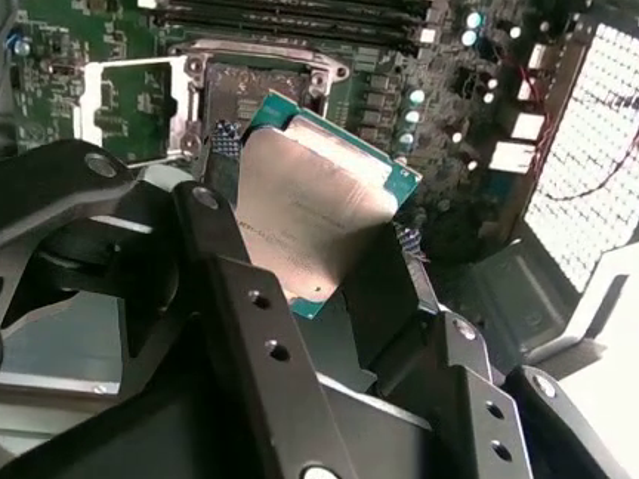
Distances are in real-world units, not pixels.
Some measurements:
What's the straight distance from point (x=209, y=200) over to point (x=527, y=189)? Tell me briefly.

Roughly 0.283 m in a straight line.

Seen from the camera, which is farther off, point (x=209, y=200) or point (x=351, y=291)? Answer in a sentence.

It's point (x=351, y=291).

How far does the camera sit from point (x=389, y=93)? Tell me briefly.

0.348 m or so.

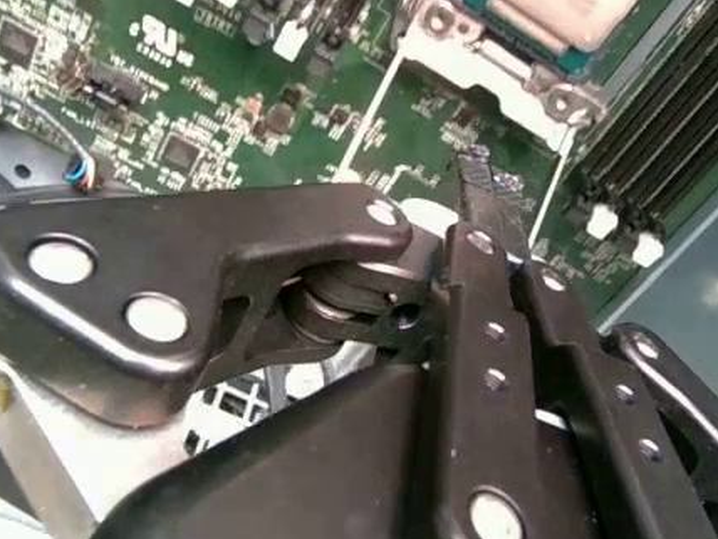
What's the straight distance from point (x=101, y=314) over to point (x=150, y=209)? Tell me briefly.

Roughly 0.022 m in a straight line.

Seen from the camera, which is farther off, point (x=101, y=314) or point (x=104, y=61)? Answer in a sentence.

It's point (x=104, y=61).

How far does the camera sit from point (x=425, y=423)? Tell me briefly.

0.077 m or so.

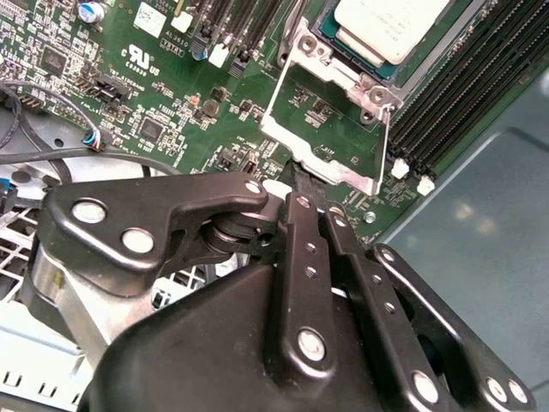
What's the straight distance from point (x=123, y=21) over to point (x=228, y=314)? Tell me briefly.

Roughly 0.164 m in a straight line.

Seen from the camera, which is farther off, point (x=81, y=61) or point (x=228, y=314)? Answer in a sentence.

It's point (x=81, y=61).

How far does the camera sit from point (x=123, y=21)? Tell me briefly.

0.167 m or so.

